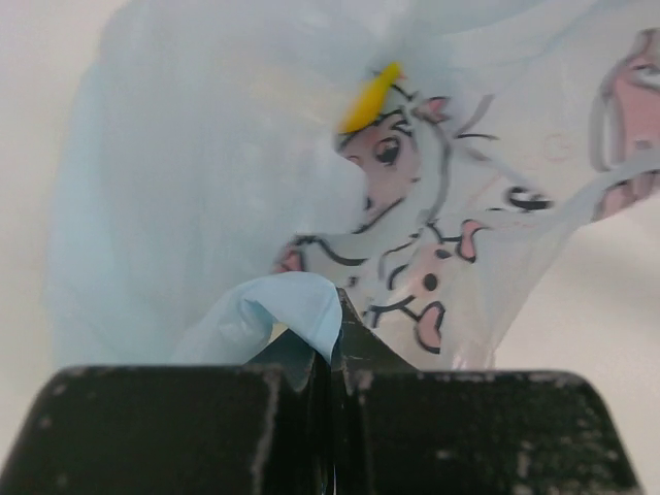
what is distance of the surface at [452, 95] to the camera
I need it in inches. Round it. Roughly 14 in.
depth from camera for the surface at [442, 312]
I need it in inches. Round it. Roughly 13 in.
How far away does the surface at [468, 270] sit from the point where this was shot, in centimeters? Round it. Roughly 33 cm.
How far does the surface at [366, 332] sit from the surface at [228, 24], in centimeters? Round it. Roughly 30 cm.
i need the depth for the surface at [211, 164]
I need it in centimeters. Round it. Roughly 32 cm.
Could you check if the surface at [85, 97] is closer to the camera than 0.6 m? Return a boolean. True
